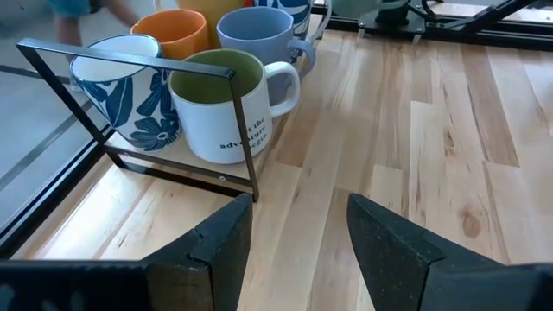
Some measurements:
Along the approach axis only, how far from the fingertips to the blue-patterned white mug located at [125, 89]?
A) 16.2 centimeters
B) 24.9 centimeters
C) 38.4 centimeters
A
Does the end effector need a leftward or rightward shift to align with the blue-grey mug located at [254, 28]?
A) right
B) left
B
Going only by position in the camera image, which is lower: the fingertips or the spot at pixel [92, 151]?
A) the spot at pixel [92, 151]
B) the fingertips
B
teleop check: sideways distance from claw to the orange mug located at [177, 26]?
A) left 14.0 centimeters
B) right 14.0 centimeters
A
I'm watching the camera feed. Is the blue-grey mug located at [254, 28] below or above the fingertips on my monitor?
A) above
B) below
A
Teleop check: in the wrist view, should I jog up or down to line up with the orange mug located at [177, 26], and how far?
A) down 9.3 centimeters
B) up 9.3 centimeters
B
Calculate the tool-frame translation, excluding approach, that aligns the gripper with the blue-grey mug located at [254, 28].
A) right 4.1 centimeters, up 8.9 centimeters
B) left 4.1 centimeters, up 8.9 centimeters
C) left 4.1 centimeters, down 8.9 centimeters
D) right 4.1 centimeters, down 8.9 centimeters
B
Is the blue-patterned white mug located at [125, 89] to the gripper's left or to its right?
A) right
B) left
B
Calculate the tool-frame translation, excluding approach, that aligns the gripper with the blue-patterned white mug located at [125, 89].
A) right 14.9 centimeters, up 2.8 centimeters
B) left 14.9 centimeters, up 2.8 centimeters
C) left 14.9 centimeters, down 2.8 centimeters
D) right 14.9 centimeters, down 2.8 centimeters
B
